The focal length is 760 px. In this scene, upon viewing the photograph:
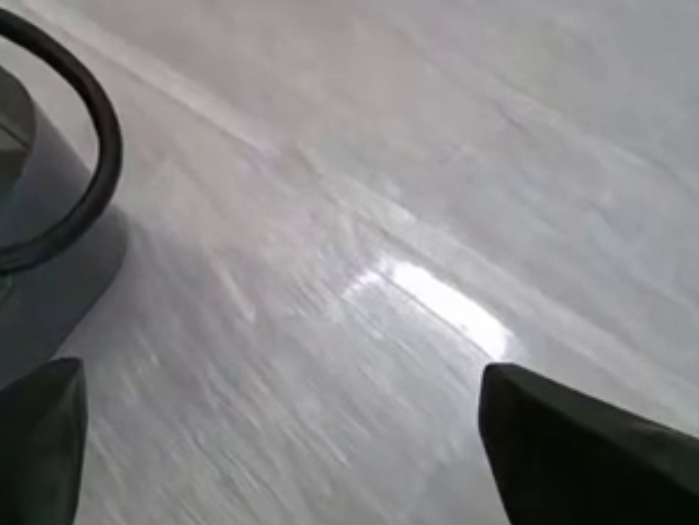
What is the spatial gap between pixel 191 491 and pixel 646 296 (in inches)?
5.70

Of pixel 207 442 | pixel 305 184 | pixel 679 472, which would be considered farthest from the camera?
pixel 305 184

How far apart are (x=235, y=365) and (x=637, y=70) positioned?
156 millimetres

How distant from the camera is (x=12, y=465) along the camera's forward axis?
0.073 meters

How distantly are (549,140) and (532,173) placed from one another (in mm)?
12

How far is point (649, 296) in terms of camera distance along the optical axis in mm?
232

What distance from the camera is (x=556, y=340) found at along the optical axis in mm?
231

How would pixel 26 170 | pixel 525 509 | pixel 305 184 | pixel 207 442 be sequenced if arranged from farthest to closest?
pixel 305 184
pixel 207 442
pixel 26 170
pixel 525 509

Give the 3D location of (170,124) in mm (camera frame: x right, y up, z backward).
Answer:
(-67, 51, -274)

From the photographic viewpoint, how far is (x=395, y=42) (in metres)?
0.272

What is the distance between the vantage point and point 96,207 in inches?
8.50

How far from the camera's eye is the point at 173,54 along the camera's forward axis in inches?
11.21

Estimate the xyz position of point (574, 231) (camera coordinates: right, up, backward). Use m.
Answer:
(0.065, 0.009, -0.241)

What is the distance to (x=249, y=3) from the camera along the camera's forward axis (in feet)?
0.943

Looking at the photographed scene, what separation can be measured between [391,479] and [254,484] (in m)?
0.041

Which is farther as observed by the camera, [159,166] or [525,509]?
[159,166]

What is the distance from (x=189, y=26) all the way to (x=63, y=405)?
0.230 metres

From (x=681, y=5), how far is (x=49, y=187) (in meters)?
0.205

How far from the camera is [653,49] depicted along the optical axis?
257 millimetres

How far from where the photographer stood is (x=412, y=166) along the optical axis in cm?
25.5

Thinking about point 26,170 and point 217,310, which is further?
point 217,310

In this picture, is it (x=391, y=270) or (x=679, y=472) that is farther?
(x=391, y=270)

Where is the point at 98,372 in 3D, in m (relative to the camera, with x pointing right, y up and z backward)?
(-0.085, -0.038, -0.246)
